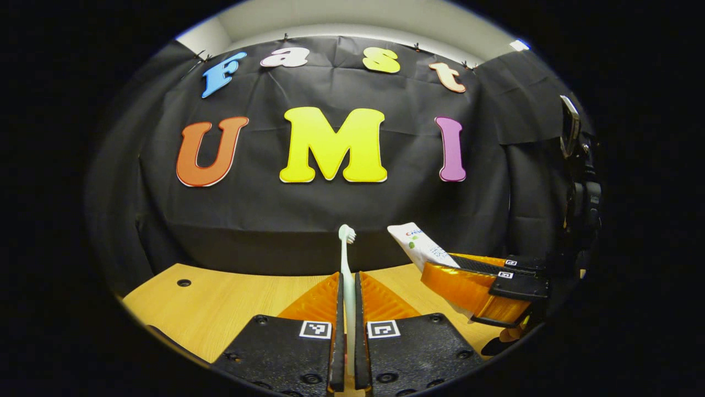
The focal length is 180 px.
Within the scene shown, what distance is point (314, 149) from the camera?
0.49 metres

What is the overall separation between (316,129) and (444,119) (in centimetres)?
48.2

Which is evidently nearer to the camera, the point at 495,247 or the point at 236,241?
the point at 236,241

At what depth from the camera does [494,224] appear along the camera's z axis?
556 millimetres

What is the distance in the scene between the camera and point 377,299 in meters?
0.10

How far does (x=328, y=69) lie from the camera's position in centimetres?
50.3

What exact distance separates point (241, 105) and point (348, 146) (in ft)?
1.39

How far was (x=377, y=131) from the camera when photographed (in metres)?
0.53

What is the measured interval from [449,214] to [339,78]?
0.72 meters

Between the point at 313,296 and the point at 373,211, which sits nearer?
the point at 313,296

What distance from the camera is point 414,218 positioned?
55.6cm

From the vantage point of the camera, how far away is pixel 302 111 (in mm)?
481

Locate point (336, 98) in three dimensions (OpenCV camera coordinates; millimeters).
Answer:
(-48, -402, 504)

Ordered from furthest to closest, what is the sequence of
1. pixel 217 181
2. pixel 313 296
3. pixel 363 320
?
1. pixel 217 181
2. pixel 313 296
3. pixel 363 320

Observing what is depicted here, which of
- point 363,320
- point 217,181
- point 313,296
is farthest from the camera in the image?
point 217,181

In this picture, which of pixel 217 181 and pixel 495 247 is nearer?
pixel 217 181

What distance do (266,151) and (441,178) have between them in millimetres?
580

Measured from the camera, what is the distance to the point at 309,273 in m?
0.49

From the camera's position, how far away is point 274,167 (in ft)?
1.53

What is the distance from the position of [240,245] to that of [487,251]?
92.3cm

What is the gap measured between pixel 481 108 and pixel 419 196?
675 mm

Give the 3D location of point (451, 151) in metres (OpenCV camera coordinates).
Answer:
(0.373, -0.214, 0.550)

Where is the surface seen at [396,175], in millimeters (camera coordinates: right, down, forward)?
(147, -98, 536)
